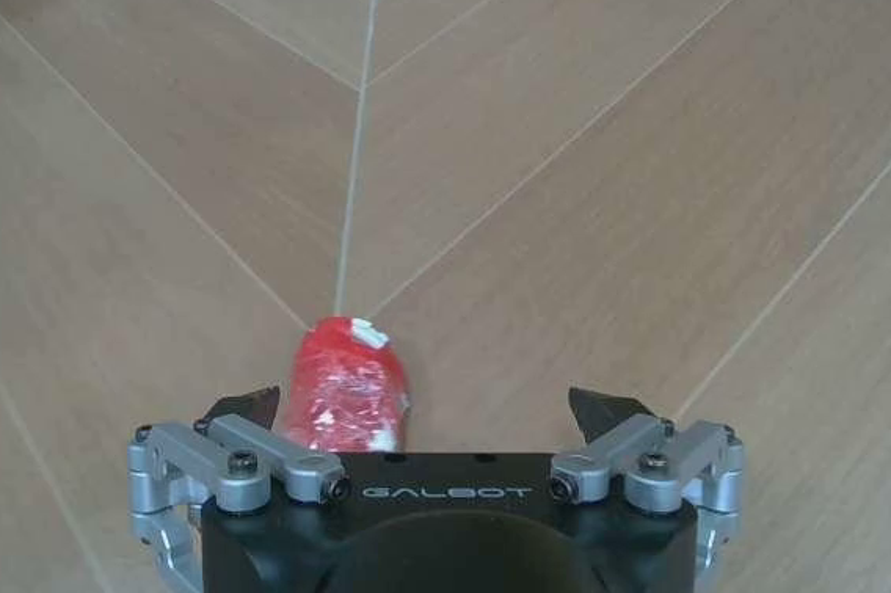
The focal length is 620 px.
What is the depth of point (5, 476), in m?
0.30
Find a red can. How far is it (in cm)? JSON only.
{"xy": [344, 389], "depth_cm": 26.0}
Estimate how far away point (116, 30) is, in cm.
52.2
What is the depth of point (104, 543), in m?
0.28
